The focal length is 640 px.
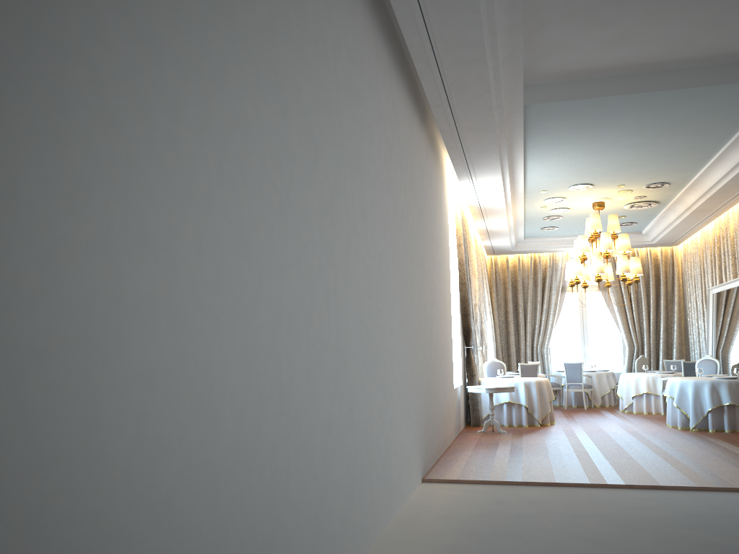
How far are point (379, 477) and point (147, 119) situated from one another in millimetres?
3621

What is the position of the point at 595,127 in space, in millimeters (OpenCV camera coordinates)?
(3051, -2020, 8631)

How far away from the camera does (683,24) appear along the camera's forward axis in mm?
6417

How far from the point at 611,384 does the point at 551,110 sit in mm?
9683

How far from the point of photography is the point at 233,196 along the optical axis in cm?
259

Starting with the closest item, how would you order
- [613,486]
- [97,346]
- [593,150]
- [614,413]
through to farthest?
1. [97,346]
2. [613,486]
3. [593,150]
4. [614,413]

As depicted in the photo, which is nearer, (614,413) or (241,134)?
(241,134)

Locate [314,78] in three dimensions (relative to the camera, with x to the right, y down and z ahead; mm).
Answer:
(-321, -1155, 3718)

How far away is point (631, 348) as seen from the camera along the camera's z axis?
16739 millimetres

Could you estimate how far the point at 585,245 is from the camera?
12414 millimetres

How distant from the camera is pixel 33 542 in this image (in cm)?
147

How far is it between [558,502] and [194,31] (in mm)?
5106

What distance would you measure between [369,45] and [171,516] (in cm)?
417

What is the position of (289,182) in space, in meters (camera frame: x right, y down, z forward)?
(-0.41, -0.48, 3.23)

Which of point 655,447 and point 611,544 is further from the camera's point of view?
point 655,447

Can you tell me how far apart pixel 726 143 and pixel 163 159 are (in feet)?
31.2

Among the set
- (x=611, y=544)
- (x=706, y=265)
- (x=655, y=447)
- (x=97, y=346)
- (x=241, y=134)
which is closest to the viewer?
(x=97, y=346)

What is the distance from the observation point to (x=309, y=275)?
11.4ft

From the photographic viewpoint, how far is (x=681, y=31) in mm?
6562

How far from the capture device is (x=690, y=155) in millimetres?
9929

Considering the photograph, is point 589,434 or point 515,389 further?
point 515,389

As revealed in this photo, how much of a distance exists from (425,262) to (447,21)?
123 inches

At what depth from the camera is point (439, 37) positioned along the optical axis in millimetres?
5602
